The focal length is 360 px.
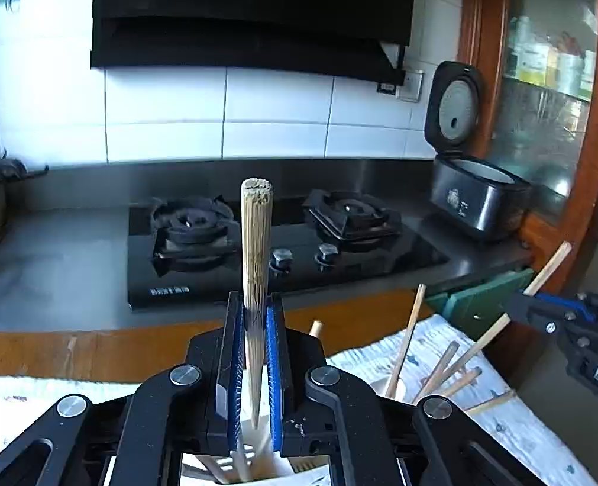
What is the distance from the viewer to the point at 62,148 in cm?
81.6

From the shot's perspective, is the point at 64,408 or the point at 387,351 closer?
the point at 64,408

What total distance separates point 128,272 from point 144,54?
1.720 ft

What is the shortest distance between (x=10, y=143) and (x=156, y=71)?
0.463m

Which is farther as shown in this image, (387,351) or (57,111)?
(57,111)

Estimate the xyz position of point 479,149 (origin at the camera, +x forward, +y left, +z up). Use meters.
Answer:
(1.186, -0.670, 0.322)

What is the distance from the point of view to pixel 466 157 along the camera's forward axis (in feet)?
3.690

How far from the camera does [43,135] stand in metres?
0.775

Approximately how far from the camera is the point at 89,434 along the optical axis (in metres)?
0.061

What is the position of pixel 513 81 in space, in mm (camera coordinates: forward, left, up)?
(1028, -774, 536)

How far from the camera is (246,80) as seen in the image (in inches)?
36.81

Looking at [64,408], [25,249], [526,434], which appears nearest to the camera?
[64,408]

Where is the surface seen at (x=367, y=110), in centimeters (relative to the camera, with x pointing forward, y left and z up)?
(112.7, -23.0, 42.5)

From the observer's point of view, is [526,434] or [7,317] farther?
[7,317]

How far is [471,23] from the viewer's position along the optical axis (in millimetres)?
1056

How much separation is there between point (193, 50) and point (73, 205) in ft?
1.762

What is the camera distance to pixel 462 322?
89.2 cm

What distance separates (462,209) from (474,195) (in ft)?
0.191

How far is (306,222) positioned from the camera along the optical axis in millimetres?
991

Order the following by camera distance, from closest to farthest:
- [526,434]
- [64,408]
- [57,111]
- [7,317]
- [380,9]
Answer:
1. [64,408]
2. [526,434]
3. [7,317]
4. [57,111]
5. [380,9]

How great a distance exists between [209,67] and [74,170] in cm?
46.5

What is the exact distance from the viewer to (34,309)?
0.525 metres

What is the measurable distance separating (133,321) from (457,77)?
43.38 inches
